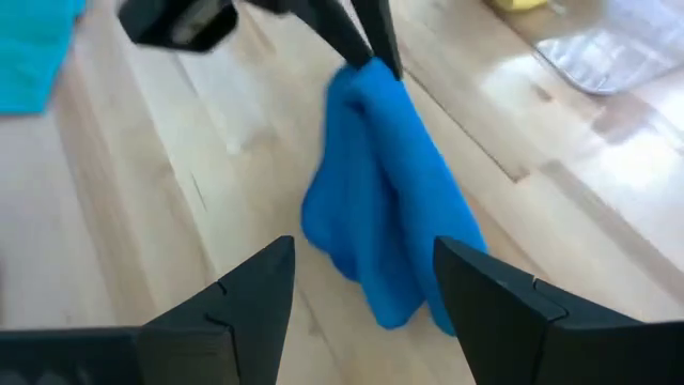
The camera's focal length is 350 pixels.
what is distance of the spot at pixel (270,359) to the camera
Use inches.
Answer:
3.1 inches.
what is distance of the spot at pixel (223,30) to the camera
Use inches.
Answer:
7.8 inches.
what is distance of the spot at pixel (576,347) to the camera
Use inches.
Answer:
2.1 inches.
what is distance of the spot at pixel (633,304) to the camera
Use inches.
Answer:
8.6 inches.
what is distance of the spot at pixel (620,32) to the camera
Use inches.
Answer:
12.9 inches.
what is distance of the spot at pixel (30,93) to the camera
Use inches.
Answer:
12.9 inches.
Distance, the spot at pixel (576,347) to the spot at pixel (633,304), in inches?
Answer:
8.9 inches.
How distant is the spot at pixel (270,359) from the spot at pixel (620,32), in inches?
Answer:
16.6 inches.
